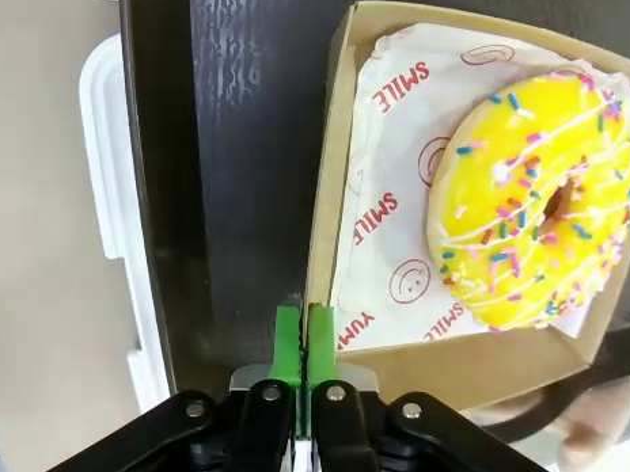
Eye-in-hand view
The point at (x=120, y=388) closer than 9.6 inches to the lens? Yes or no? no
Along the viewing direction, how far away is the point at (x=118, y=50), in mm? 325 millimetres
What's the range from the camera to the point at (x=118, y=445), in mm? 90 millimetres
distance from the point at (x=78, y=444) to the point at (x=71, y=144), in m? 0.355 metres
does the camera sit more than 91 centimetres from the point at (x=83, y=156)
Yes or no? no
